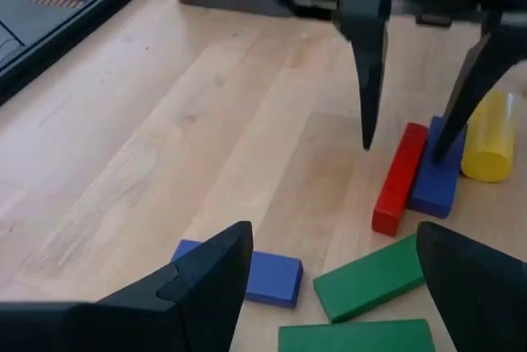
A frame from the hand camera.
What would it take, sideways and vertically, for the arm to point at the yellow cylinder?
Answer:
10.4 cm right, 0.6 cm up
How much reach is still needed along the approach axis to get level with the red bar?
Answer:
9.2 cm
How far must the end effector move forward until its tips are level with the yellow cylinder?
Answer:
9.8 cm
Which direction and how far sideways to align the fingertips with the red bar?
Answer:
5.0 cm right
